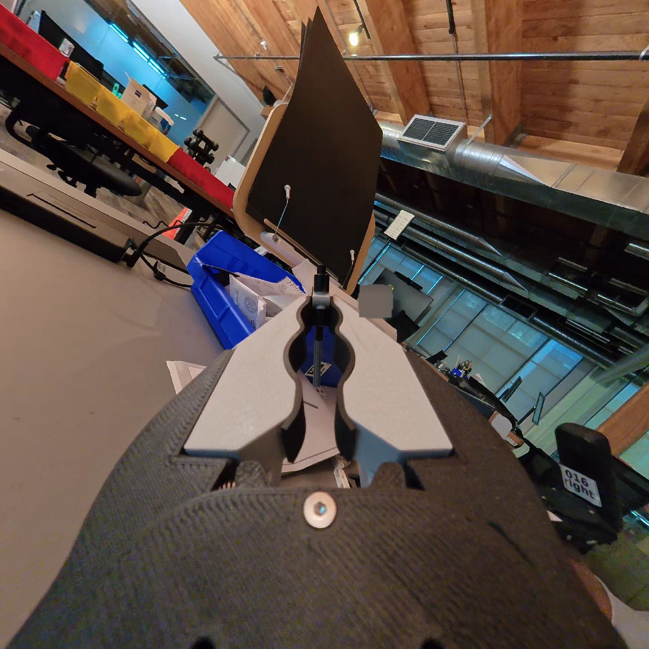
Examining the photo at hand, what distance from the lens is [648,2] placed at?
176.5 centimetres

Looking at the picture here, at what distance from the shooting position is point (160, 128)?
167.0 centimetres

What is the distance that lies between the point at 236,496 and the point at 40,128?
7.870 ft

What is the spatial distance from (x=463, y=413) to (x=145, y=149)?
1782mm

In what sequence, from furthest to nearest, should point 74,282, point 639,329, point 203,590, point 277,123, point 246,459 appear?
point 639,329 > point 277,123 > point 74,282 > point 246,459 > point 203,590

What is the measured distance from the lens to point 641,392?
217.9 cm

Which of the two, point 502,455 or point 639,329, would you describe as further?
point 639,329

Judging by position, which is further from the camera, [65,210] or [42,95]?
[42,95]

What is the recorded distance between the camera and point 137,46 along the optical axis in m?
4.610

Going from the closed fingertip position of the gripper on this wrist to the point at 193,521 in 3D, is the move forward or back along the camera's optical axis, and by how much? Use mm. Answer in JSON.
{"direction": "back", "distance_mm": 104}

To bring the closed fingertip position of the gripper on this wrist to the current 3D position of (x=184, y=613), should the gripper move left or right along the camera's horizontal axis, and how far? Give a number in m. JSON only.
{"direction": "left", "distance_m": 0.020}

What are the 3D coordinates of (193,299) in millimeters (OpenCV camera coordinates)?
(-191, -37, 398)

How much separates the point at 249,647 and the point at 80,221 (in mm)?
420

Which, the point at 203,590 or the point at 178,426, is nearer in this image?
the point at 203,590

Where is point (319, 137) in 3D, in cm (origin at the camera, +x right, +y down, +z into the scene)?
(-0.9, -35.2, 51.3)

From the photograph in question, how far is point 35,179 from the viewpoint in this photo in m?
0.382

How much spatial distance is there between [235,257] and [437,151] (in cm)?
337.5

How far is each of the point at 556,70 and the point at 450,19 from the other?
106.2 centimetres

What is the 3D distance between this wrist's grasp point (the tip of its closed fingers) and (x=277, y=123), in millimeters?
427

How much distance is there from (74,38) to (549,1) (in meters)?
6.044

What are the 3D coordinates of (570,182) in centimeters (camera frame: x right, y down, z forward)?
(209.4, -121.5, 232.2)

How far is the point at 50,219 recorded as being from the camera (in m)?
0.289

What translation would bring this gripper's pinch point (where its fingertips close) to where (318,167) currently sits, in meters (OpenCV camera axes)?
(-0.012, -0.281, 0.360)

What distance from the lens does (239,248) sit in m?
0.434

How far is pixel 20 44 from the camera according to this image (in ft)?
3.260

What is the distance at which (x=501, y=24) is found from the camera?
85.47 inches

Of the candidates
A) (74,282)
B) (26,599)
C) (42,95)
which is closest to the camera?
(26,599)
